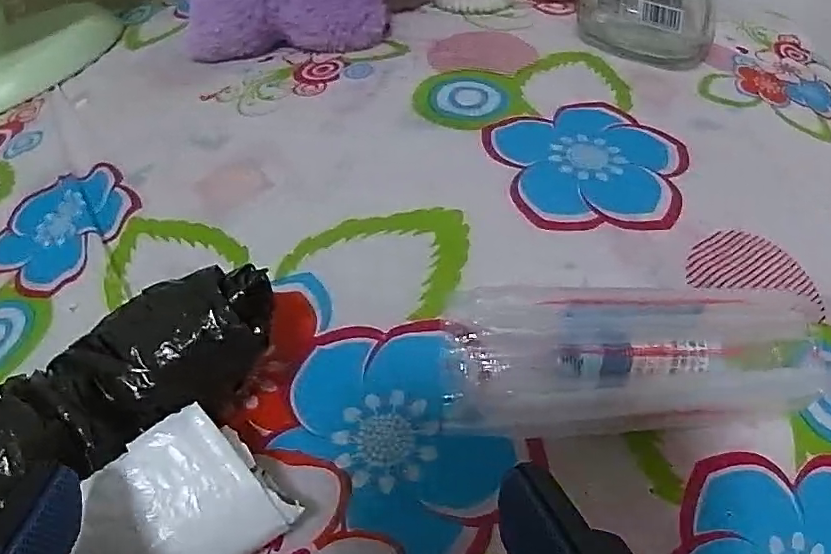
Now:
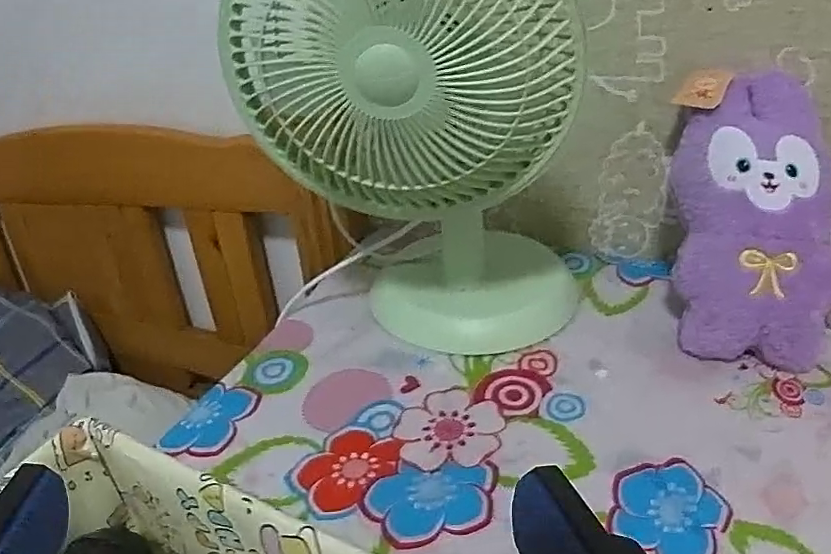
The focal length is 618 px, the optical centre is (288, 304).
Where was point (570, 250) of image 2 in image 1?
[139, 4]
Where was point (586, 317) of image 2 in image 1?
[109, 57]
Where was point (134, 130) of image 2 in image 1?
out of view
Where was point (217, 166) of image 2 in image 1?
out of view
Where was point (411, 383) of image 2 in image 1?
out of view
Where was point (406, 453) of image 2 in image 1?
out of view
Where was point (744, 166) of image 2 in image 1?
out of view
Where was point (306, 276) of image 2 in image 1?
out of view
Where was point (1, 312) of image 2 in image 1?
out of view
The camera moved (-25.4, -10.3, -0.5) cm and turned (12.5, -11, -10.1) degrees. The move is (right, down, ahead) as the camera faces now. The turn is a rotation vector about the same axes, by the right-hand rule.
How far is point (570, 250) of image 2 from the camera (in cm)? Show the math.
Match in image 1: (139, 4)
Lens distortion: too large to triangulate
Estimated depth ≈ 53.3 cm
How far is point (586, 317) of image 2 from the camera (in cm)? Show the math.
Match in image 1: (109, 57)
Lens distortion: too large to triangulate
Estimated depth ≈ 44.2 cm
